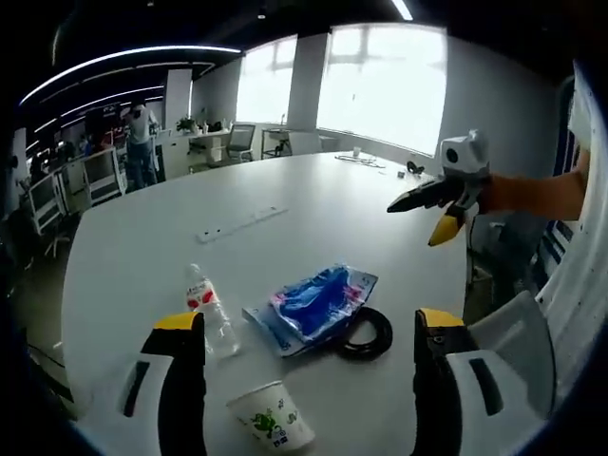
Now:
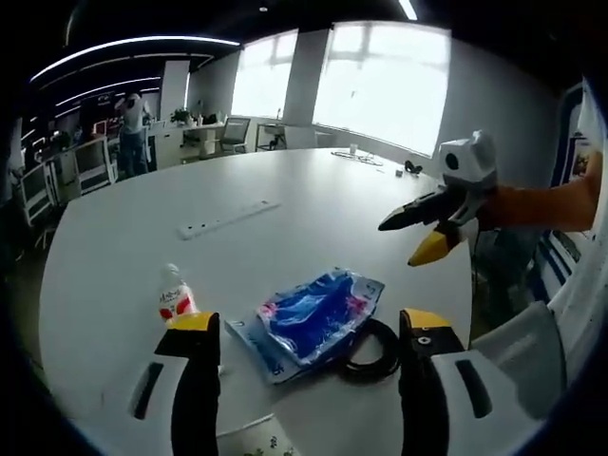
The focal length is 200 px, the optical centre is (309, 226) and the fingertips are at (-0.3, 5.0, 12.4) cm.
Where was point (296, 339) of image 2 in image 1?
[301, 321]
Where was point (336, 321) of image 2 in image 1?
[335, 306]
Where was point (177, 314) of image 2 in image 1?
[203, 303]
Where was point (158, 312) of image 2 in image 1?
[185, 303]
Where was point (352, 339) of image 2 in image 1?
[348, 322]
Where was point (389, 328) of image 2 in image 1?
[382, 314]
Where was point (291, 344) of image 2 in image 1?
[296, 323]
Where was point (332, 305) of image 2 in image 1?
[331, 293]
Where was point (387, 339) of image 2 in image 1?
[379, 324]
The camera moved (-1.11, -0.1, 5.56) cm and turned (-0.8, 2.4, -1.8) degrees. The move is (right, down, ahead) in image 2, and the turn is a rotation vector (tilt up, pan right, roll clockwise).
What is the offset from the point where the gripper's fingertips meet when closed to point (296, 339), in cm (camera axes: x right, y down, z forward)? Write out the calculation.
Same point in image 1: (301, 321)
Lens distortion: too large to triangulate
Depth ≈ 19.3 cm
Right of the camera ≈ -1.4 cm
Down from the camera ≈ 12.3 cm
Offset = (right, down, depth) - fingertips = (-1.4, 12.3, 19.3) - (-0.3, 5.0, 12.4) = (-1.1, 7.3, 6.9) cm
Would the fingertips close on that exact spot? no
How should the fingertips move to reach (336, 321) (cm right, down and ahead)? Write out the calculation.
Same point in image 1: (335, 306)
Lens distortion: too large to triangulate
Depth ≈ 22.2 cm
Right of the camera ≈ 3.3 cm
Down from the camera ≈ 11.5 cm
Offset = (right, down, depth) - fingertips = (3.3, 11.5, 22.2) - (-0.3, 5.0, 12.4) = (3.6, 6.5, 9.8) cm
Would the fingertips close on that exact spot? no
